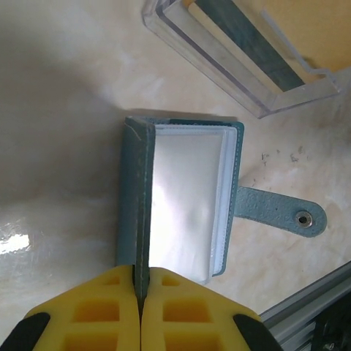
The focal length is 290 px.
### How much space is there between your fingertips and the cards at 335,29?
Around 141 millimeters, I'd say.

